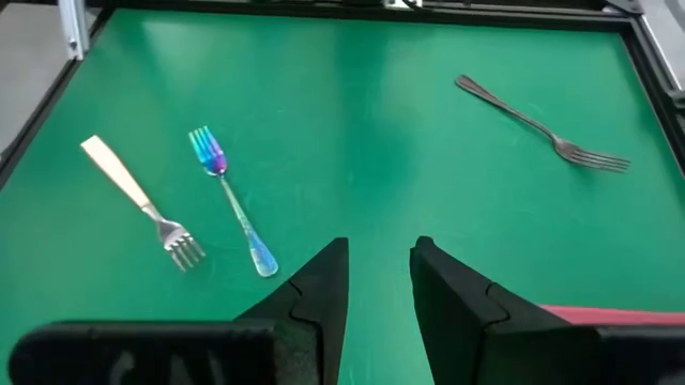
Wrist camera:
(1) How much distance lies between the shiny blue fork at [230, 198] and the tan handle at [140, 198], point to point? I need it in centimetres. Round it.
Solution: 9 centimetres
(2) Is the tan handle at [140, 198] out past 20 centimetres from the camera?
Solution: yes
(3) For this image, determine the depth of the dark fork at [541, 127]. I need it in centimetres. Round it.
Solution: 40 centimetres
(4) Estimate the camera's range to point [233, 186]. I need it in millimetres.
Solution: 363 millimetres
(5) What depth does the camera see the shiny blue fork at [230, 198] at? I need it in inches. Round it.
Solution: 14 inches
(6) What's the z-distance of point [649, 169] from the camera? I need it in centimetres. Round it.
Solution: 38 centimetres
